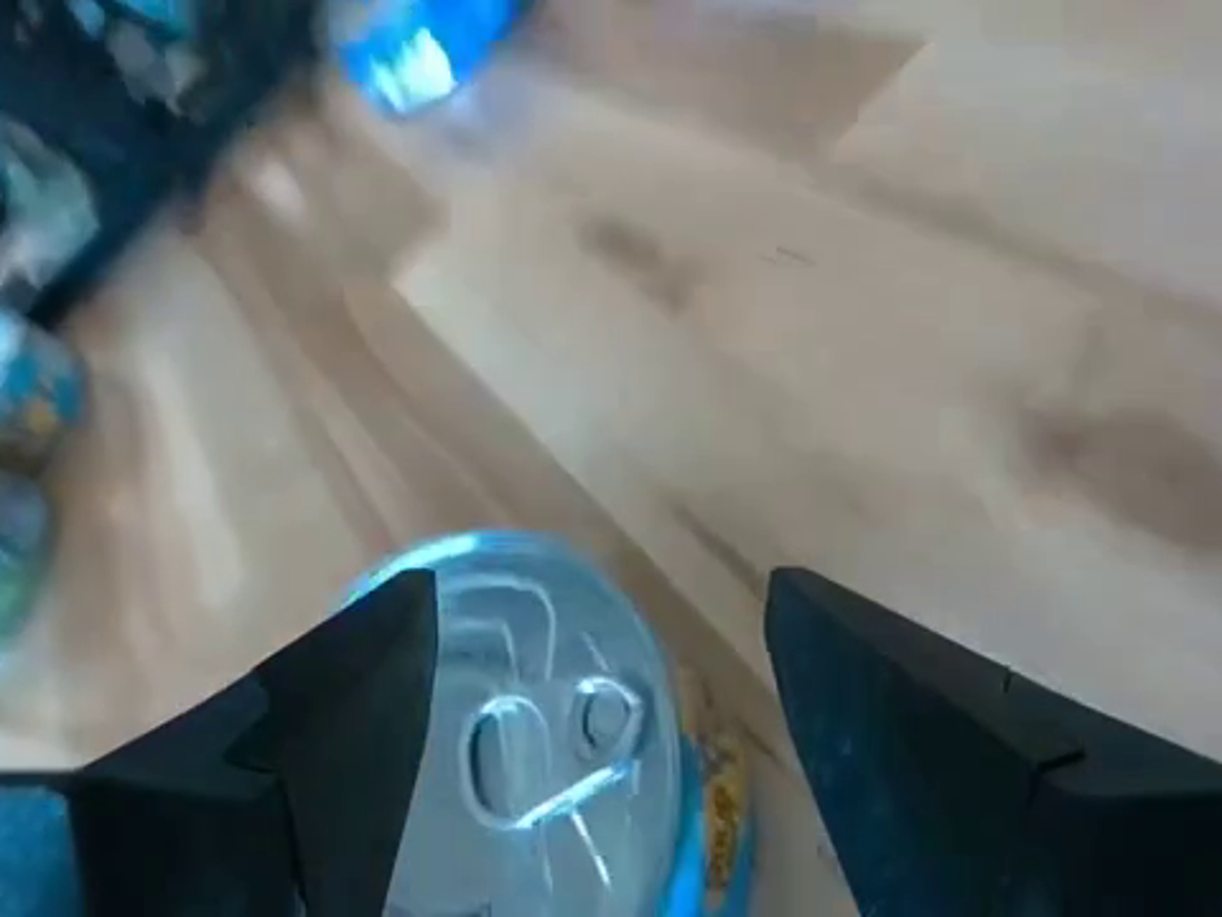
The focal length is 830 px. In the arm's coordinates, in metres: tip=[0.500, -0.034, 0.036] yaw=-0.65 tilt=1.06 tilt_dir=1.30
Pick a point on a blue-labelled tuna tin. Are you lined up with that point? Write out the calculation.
Blue-labelled tuna tin: at (579, 816)
Where the gripper would land if it went straight down: (682, 658)
Offset right in the image ≈ -0.020 m
Offset up in the image ≈ -0.019 m
Image right, in the arm's axes = (cos(yaw), sin(yaw)) = (cos(-0.65), sin(-0.65)) = (0.796, -0.605)
Image up, in the arm's axes = (-sin(yaw), cos(yaw)) = (0.605, 0.796)
Move = offset right * image right + offset up * image up = -0.020 * (0.796, -0.605) + (-0.019) * (0.605, 0.796) = (-0.027, -0.003) m
Target = tip + move = (0.500, -0.034) + (-0.027, -0.003) = (0.473, -0.037) m
Length of the move = sqrt((-0.027)^2 + (-0.003)^2) = 0.027 m
Lined up (within 0.02 m)? 0.027 >= 0.02, so no
